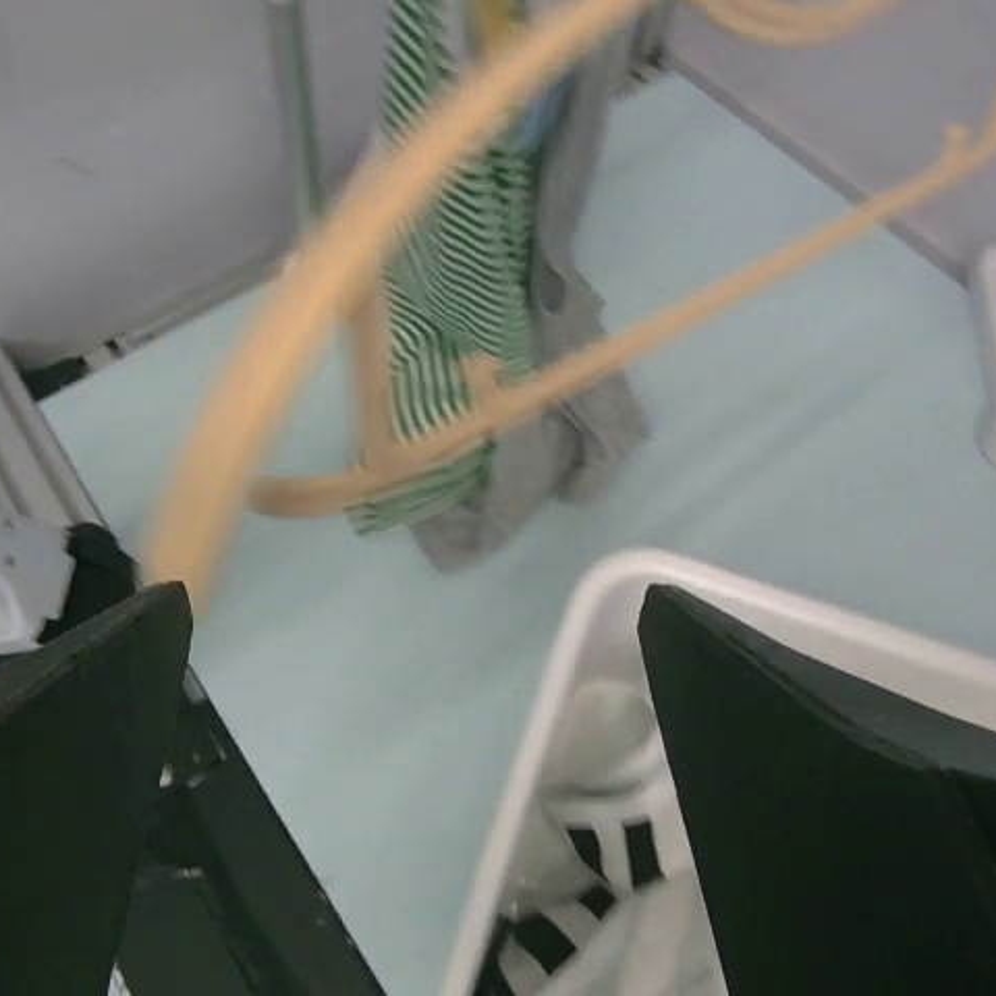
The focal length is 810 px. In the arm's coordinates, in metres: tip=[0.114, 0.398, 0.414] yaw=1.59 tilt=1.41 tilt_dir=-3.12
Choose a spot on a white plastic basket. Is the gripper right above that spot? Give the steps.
White plastic basket: at (986, 694)
Where the gripper would land: (446, 855)
Gap right in the picture ≈ 0.256 m
Gap up in the picture ≈ 0.048 m
Picture right, in the arm's axes = (cos(yaw), sin(yaw)) = (cos(1.59), sin(1.59)) = (-0.019, 1.000)
Picture up, in the arm's axes = (-sin(yaw), cos(yaw)) = (-1.000, -0.019)
Move = gap right × picture right + gap up × picture up = 0.256 × (-0.019, 1.000) + 0.048 × (-1.000, -0.019) = (-0.053, 0.255) m
Target = tip + move = (0.114, 0.398) + (-0.053, 0.255) = (0.061, 0.653) m
Length of the move = √((-0.053)² + 0.255²) = 0.260 m
Lined up (within 0.02 m)? 0.260 ≥ 0.02, so no
